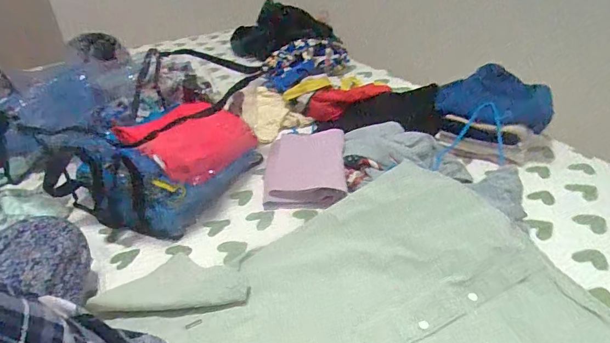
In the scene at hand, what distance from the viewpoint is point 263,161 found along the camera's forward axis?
879 millimetres

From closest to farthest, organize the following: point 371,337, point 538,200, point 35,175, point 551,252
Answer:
point 371,337, point 551,252, point 538,200, point 35,175

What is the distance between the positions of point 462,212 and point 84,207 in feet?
2.22

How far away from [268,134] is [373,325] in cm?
56.2

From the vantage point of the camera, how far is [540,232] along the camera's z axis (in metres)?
0.66

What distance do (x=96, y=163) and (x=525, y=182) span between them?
793 mm

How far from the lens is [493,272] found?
0.57 metres

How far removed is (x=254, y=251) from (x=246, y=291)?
0.08 m

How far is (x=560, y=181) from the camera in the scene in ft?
2.51

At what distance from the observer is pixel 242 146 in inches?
32.06

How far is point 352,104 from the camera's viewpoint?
1033mm

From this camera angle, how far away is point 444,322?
1.732ft

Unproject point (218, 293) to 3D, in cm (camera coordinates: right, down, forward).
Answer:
(-12.4, 17.4, 57.0)

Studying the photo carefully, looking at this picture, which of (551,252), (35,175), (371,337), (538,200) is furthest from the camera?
(35,175)

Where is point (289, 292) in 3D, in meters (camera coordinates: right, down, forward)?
(-0.022, 0.174, 0.577)

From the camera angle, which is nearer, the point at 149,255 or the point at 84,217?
the point at 149,255

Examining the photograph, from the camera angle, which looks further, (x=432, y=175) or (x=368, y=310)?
(x=432, y=175)

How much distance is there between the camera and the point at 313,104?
0.99 metres

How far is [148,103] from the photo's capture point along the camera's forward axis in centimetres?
90.7

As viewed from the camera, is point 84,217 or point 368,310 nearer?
point 368,310

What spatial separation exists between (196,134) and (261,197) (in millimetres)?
188

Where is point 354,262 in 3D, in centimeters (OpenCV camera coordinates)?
(7.5, 13.8, 60.5)

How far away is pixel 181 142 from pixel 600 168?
0.80 metres
